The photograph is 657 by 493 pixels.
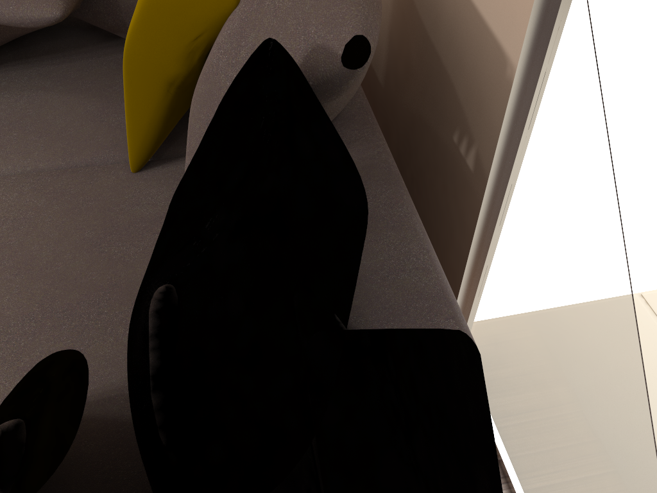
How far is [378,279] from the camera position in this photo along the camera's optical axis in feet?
3.06

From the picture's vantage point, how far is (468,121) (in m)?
1.28

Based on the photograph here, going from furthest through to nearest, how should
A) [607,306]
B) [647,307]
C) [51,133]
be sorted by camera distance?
1. [647,307]
2. [51,133]
3. [607,306]

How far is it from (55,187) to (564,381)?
1.24 metres

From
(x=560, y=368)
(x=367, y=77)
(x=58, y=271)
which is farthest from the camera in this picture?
(x=367, y=77)

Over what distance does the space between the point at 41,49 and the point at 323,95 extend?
1.32 metres

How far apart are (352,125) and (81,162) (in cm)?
75

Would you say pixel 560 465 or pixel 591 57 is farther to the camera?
pixel 560 465

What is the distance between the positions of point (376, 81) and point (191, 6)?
0.92 meters

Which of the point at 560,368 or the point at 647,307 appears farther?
the point at 647,307

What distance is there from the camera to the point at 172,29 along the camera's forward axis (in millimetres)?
1268

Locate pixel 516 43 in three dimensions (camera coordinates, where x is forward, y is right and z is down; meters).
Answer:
(1.02, 0.34, -0.36)

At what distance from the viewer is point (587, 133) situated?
915 millimetres

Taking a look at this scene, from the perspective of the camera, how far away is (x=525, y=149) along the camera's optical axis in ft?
3.69

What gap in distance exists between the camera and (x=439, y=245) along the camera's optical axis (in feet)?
5.29

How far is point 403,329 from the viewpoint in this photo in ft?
4.42

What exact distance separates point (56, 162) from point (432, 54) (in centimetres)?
101

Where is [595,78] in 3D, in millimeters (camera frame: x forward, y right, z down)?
(875, 411, -258)

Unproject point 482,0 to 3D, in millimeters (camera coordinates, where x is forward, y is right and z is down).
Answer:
(1123, 303, -485)

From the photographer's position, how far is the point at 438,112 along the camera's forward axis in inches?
57.3

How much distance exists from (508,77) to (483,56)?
117 millimetres

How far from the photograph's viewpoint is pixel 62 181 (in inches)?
55.9

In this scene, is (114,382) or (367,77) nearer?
(114,382)
